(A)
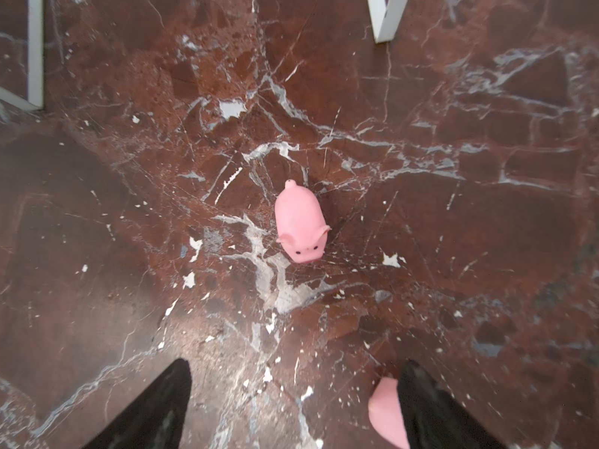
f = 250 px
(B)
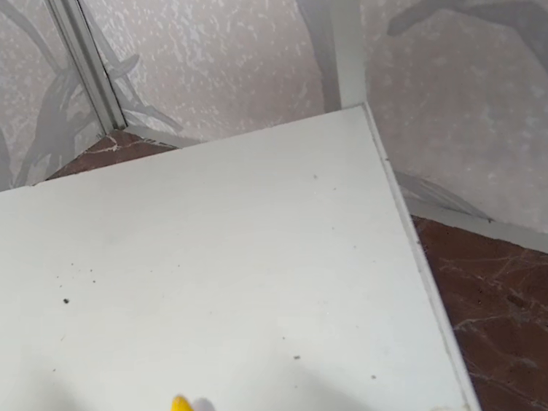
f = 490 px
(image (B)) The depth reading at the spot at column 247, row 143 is 243mm.
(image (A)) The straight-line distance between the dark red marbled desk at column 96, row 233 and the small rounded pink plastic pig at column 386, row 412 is 231mm.
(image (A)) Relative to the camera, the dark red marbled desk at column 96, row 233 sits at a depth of 189mm.
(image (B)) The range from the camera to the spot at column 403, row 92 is 431mm.
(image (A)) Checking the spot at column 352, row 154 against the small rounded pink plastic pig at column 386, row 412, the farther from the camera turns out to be the spot at column 352, row 154.
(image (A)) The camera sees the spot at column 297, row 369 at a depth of 170mm.
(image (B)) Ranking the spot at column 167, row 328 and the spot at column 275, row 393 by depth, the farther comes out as the spot at column 167, row 328.
